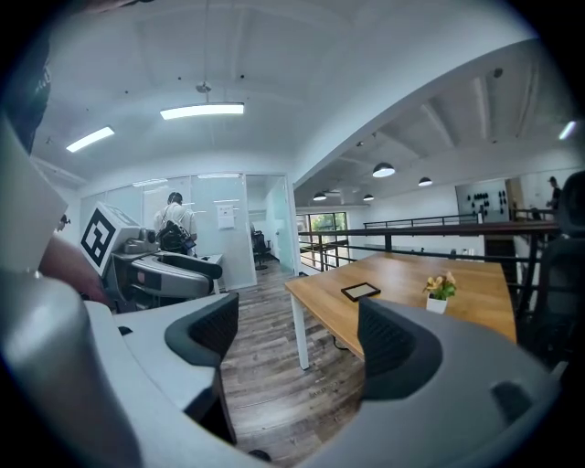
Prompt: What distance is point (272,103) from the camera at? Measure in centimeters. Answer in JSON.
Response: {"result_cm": 194.6}

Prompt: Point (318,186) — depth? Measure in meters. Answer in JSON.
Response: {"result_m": 5.511}

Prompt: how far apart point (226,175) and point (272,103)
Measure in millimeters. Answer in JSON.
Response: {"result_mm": 1634}

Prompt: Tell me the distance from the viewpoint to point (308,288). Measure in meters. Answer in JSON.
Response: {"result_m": 0.714}

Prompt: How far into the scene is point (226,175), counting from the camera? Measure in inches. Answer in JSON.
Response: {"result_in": 98.3}

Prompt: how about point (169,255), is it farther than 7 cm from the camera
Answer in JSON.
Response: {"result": true}

